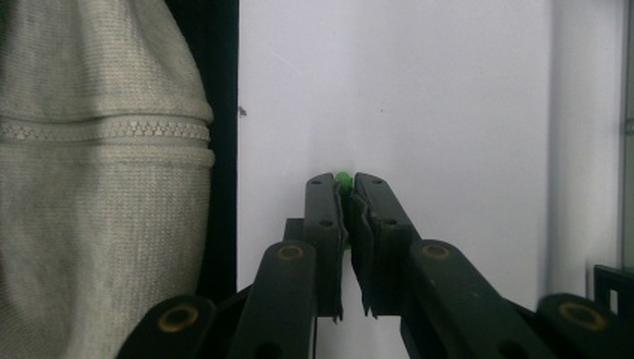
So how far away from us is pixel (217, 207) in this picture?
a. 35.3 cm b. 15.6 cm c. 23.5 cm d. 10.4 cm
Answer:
b.
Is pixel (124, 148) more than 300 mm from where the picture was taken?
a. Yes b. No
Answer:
b.
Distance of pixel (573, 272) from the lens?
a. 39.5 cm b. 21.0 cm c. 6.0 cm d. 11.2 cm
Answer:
d.
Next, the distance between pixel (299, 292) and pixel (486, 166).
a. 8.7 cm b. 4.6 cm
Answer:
a.
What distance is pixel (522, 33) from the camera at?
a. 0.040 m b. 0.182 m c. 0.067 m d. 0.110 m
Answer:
d.
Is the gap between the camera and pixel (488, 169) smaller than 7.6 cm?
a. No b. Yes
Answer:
a.
